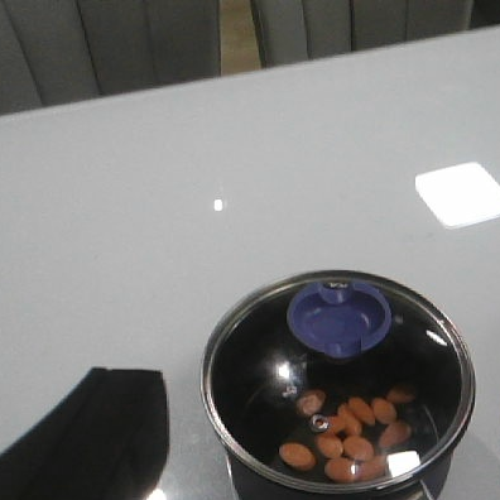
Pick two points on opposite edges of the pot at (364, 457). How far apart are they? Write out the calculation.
Physical size ≈ 13.5 cm
Edges: (229, 461), (464, 431)
Apparent size = √((464 - 229)² + (461 - 431)²) = 237 px
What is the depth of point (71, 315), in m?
0.538
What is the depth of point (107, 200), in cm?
65.3
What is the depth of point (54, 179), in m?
0.675
